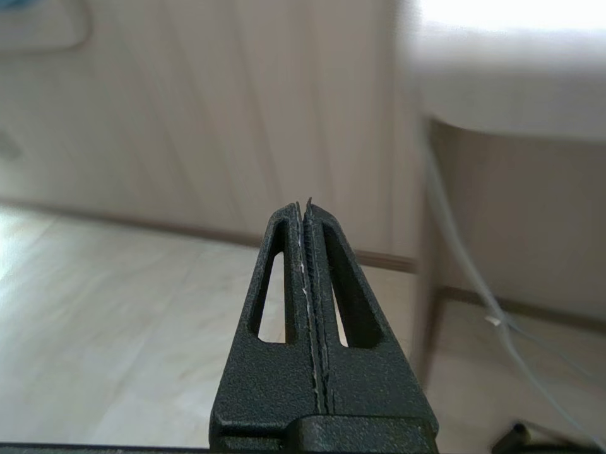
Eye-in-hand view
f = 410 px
**Is point <600, 372> farther from the camera than point <221, 284>, or is it the other way around?**
Looks like point <221, 284>.

**Could you work out the distance between point <600, 372> and point <72, 111>?**
~1317 mm

**Does the camera see point <84, 92> from a shorter distance than point <201, 230>? True or false?**
true

